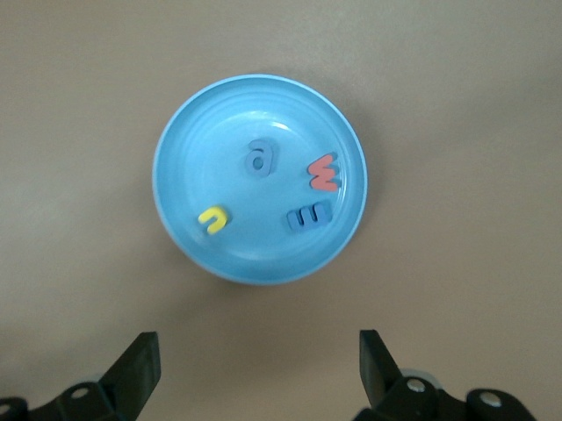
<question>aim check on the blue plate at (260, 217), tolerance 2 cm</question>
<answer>nope</answer>
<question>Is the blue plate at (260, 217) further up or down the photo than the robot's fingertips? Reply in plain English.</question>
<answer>The blue plate at (260, 217) is further up in the photo.</answer>
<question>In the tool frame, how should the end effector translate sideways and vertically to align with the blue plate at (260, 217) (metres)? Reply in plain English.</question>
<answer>The in-plane displacement from the gripper axis to the blue plate at (260, 217) amounts to 0.010 m to the left and 0.034 m up.</answer>
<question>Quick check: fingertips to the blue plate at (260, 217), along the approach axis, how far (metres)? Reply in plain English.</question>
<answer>Only counting the approach direction, the blue plate at (260, 217) is forward of the fingertip plane by 0.183 m.</answer>
